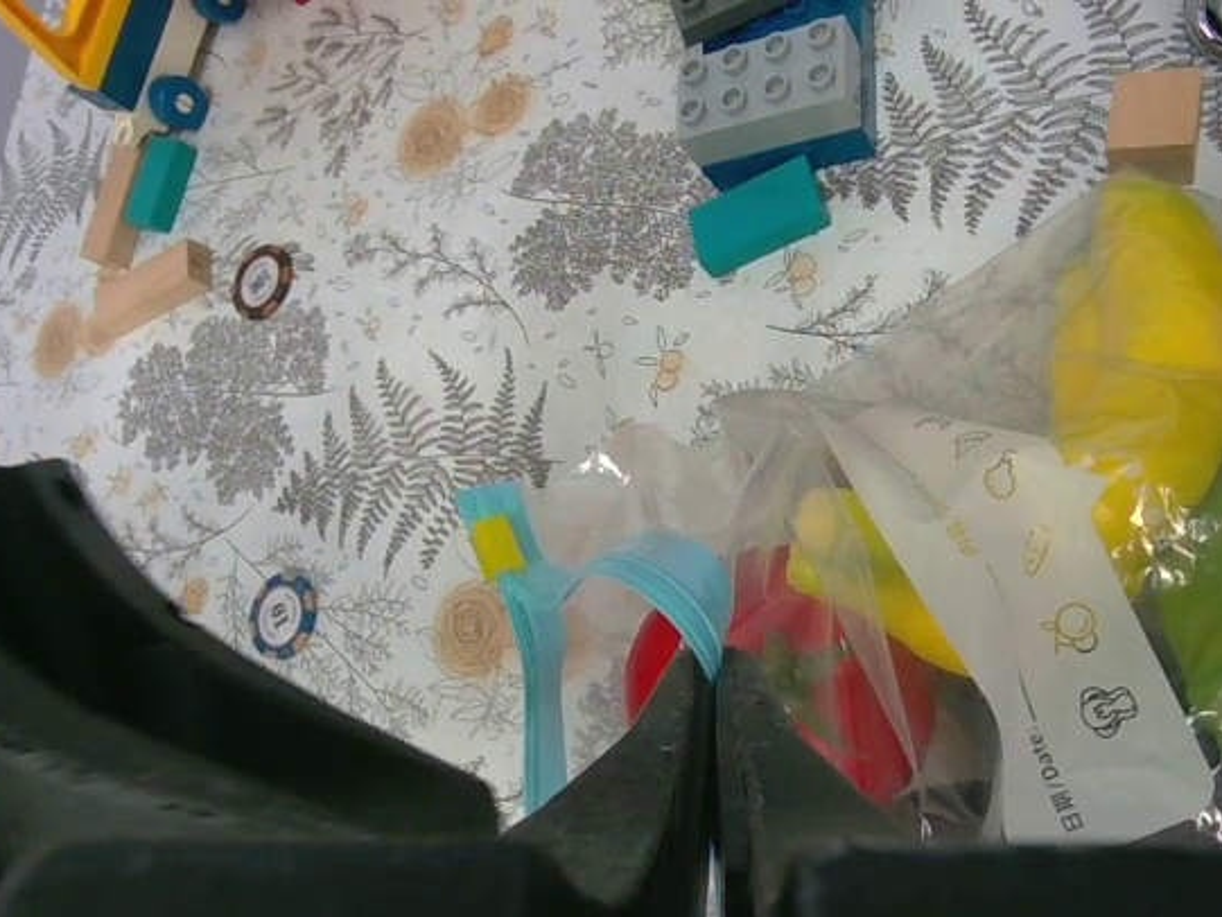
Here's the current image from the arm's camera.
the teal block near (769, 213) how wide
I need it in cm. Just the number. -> 2.8
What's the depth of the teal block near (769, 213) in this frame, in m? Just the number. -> 0.357
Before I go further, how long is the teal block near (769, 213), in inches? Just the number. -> 1.9
